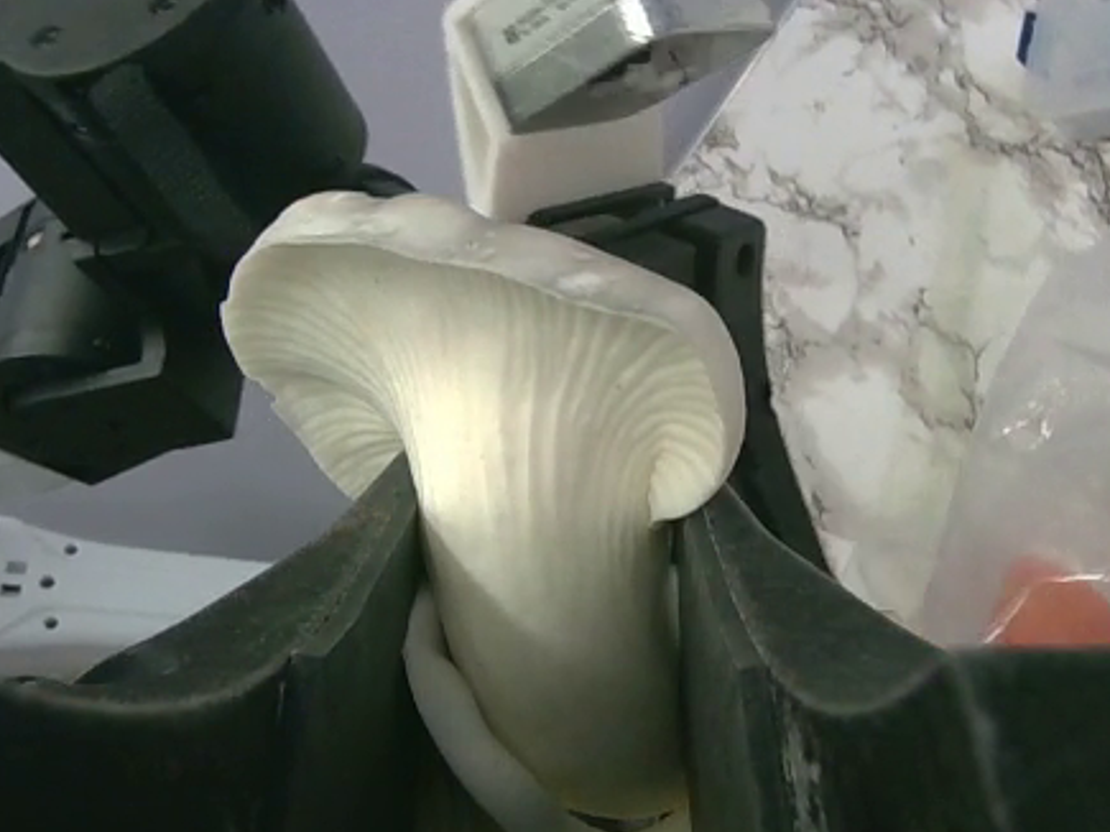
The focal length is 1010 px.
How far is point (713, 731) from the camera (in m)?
0.094
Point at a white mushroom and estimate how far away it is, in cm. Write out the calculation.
Pixel: (560, 389)
Opposite edges: (427, 546), (728, 339)
Apparent span = √((728 − 427)² + (546 − 339)²) = 365 px
Actual span ≈ 4.3 cm
Distance = focal length × actual span ÷ apparent span = 1010 × 4.3 ÷ 365 = 11.9 cm
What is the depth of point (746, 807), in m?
0.072
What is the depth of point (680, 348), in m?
0.114
